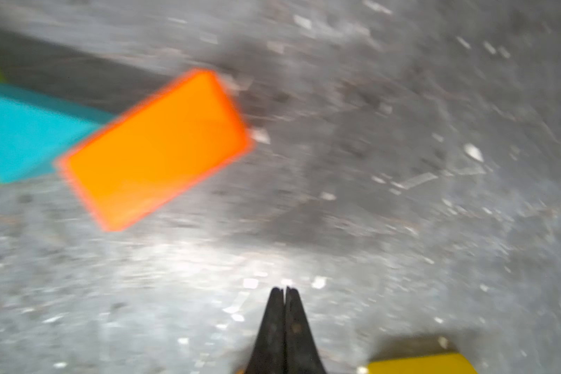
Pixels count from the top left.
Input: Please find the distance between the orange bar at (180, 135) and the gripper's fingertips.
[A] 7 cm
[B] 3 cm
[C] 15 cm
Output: A
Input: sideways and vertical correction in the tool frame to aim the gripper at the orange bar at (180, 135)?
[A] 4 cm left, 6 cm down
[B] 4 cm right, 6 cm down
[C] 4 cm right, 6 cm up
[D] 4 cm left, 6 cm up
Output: D
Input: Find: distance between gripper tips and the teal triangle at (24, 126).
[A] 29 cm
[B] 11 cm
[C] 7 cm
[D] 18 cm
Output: B
